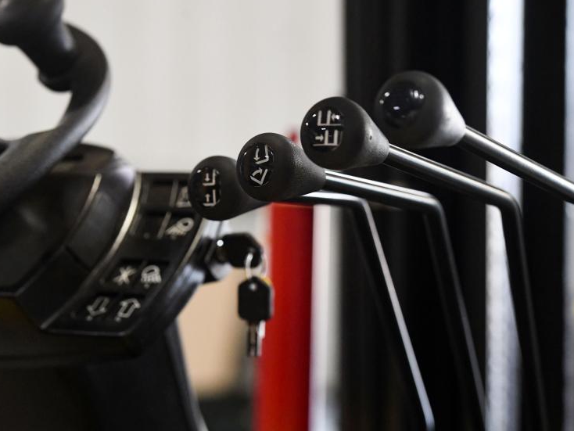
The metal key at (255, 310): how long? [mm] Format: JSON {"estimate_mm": 56}
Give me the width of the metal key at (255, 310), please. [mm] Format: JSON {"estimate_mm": 24}
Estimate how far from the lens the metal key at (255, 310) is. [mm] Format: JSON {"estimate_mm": 843}
